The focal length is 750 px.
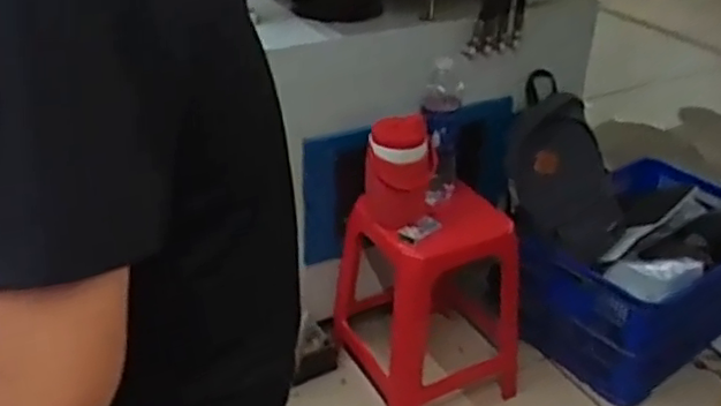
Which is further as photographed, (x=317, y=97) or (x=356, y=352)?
(x=356, y=352)

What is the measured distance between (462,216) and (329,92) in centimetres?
35.5

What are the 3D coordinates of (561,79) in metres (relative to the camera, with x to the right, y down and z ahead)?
(0.439, -0.271, 1.633)

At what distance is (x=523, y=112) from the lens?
64.44 inches

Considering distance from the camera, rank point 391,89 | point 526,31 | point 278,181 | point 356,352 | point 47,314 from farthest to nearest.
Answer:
point 356,352 > point 526,31 > point 391,89 > point 278,181 > point 47,314

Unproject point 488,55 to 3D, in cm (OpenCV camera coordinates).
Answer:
(26.9, -30.7, 156.4)

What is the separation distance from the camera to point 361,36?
1.38 m

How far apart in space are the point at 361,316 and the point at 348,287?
8.7cm

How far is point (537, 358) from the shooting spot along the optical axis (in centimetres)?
166.4

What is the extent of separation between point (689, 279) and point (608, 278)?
159 mm

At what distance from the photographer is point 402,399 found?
156.9 centimetres

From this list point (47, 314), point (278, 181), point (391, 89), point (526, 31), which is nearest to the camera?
point (47, 314)

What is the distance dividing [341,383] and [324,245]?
1.112 ft

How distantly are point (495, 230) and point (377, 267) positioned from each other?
298 millimetres

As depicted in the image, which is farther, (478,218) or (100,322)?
(478,218)

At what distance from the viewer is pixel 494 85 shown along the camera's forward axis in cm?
162.1

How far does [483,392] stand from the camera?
1.65 meters

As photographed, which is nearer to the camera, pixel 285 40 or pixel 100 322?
pixel 100 322

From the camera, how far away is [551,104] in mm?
1608

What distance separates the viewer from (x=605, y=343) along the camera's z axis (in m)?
1.64

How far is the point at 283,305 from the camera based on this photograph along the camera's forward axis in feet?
2.59

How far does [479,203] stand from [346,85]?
1.170 feet

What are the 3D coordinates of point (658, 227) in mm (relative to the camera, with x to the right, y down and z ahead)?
(665, 55, 1669)
